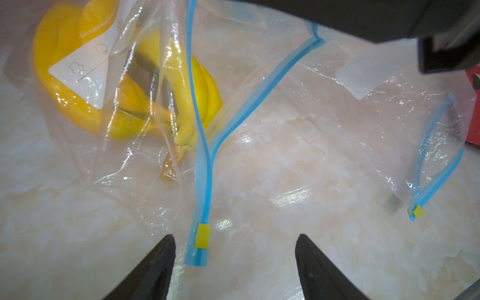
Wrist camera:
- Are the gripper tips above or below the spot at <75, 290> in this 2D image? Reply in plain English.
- In the 2D image, the gripper tips are above the spot at <75, 290>.
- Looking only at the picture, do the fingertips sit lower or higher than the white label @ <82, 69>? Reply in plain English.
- In the picture, the fingertips appear lower than the white label @ <82, 69>.
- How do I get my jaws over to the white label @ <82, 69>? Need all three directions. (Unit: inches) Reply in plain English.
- That's 4.4 inches left, 3.2 inches up and 2.8 inches forward.
